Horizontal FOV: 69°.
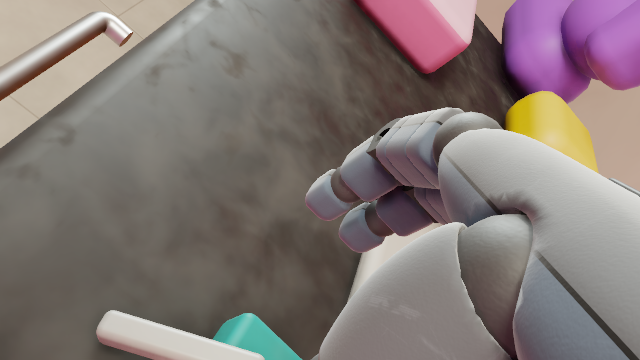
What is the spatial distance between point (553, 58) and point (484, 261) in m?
0.77

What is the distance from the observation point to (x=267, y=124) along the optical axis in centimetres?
36.5

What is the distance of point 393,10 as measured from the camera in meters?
0.54

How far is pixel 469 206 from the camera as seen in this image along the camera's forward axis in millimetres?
87

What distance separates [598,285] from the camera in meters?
0.05

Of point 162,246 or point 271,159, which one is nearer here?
point 162,246

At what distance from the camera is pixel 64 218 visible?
236 millimetres

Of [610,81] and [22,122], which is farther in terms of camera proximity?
[22,122]

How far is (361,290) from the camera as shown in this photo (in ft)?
0.27

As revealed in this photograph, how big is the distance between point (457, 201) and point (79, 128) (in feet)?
0.78

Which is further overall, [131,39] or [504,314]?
[131,39]

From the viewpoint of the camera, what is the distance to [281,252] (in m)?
0.32

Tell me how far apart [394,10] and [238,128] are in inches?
11.43

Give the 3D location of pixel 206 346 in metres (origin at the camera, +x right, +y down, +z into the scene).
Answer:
(-0.053, 0.078, 0.217)

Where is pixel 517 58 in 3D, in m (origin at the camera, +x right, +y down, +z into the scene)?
(0.320, -0.197, 0.755)

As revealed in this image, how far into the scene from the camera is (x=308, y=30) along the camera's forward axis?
463 mm

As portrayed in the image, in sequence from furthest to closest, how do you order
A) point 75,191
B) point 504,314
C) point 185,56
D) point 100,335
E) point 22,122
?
point 22,122
point 185,56
point 75,191
point 100,335
point 504,314

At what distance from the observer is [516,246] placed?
6.8cm

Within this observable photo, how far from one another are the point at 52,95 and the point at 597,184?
132.6 cm

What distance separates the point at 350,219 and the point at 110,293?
136mm

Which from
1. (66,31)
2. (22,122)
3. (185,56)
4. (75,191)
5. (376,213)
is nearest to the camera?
(376,213)

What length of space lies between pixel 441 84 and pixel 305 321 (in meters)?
0.42

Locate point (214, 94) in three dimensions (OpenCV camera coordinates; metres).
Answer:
(-0.077, -0.063, 0.341)
